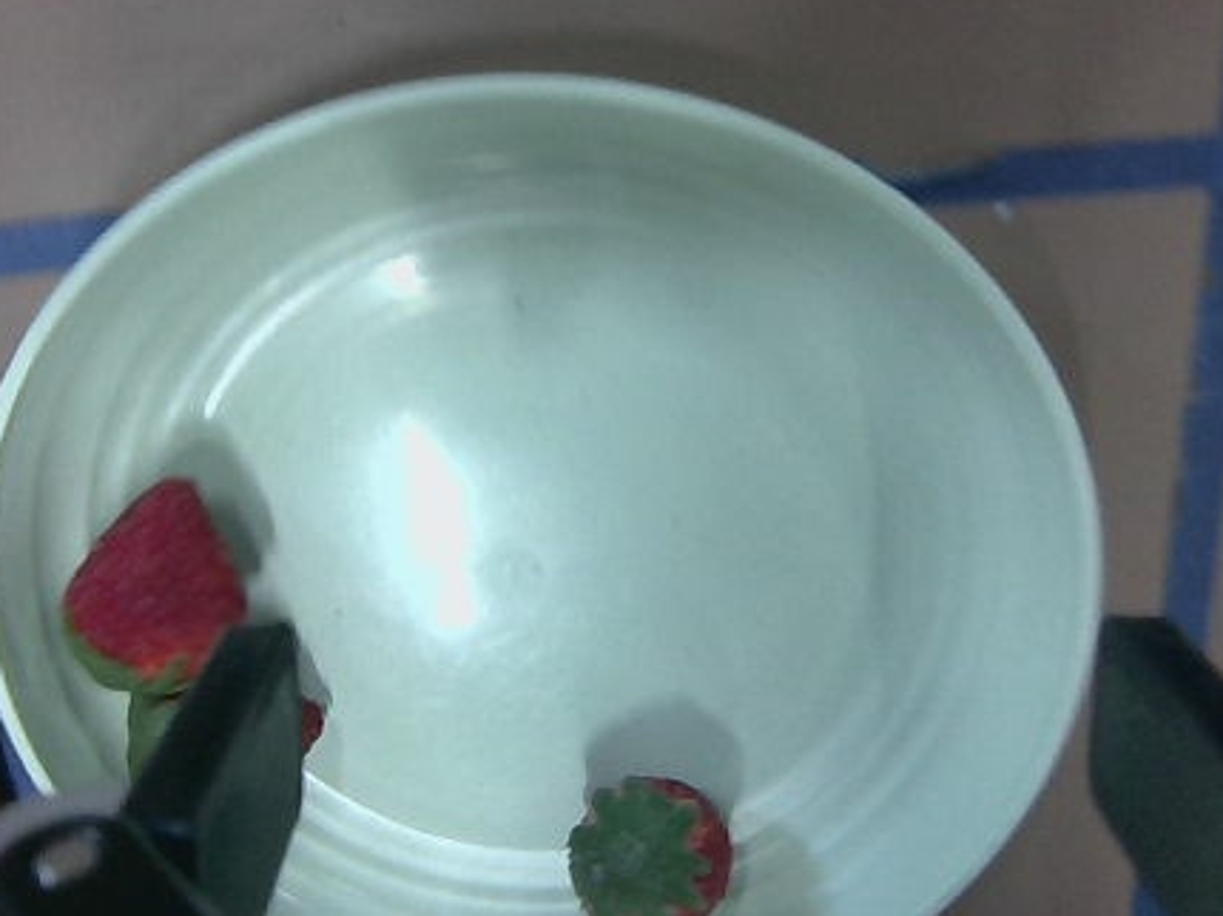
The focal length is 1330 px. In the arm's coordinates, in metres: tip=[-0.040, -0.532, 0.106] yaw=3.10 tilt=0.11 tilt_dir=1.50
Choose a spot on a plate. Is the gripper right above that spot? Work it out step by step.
Plate: pixel (601, 411)
Where the gripper would land: (672, 418)
Offset right in the image ≈ -0.013 m
Offset up in the image ≈ 0.001 m
Image right, in the arm's axes = (cos(yaw), sin(yaw)) = (cos(3.10), sin(3.10)) = (-0.999, 0.042)
Image up, in the arm's axes = (-sin(yaw), cos(yaw)) = (-0.042, -0.999)
Move = offset right × image right + offset up × image up = -0.013 × (-0.999, 0.042) + 0.001 × (-0.042, -0.999) = (0.013, -0.002) m
Goal = tip + move = (-0.040, -0.532) + (0.013, -0.002) = (-0.027, -0.534) m
Distance to move = √(0.013² + (-0.002)²) = 0.013 m
Lined up (within 0.02 m)? 0.013 < 0.02, so yes
